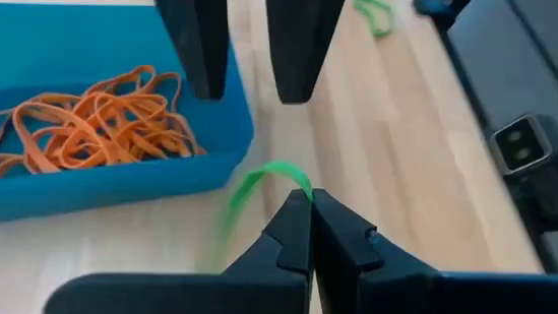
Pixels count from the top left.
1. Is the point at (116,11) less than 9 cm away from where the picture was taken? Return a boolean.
false
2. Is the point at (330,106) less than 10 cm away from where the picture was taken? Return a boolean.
false
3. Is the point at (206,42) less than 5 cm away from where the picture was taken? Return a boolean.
false
